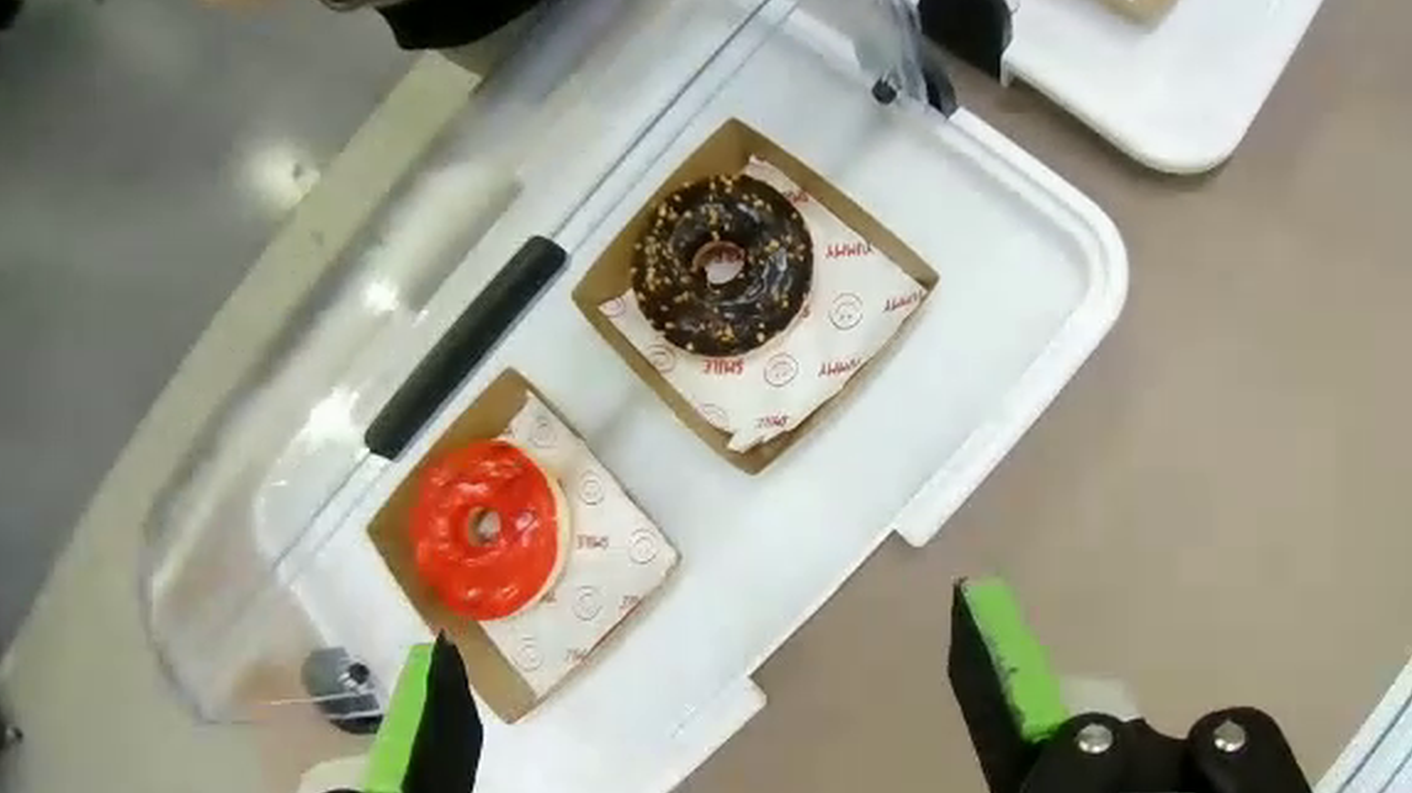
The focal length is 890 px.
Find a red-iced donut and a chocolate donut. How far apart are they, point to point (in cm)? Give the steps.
Red-iced donut: at (491, 520), depth ≈ 46.5 cm
Chocolate donut: at (715, 215), depth ≈ 43.9 cm
Offset across the image ≈ 19.5 cm
Depth offset = 46.5 − 43.9 = 2.6 cm
Total distance = √(offset across the image² + depth offset²) = √(19.5² + 2.6²) = 19.7 cm
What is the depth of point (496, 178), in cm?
31.1
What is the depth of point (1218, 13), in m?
0.386
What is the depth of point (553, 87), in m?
0.316
